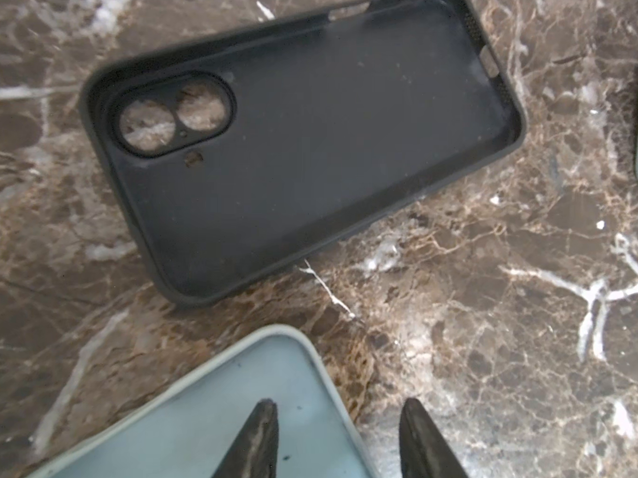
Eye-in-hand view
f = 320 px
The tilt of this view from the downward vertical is 13 deg.
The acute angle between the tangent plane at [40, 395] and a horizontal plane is 0 deg.
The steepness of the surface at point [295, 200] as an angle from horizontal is 1 deg.
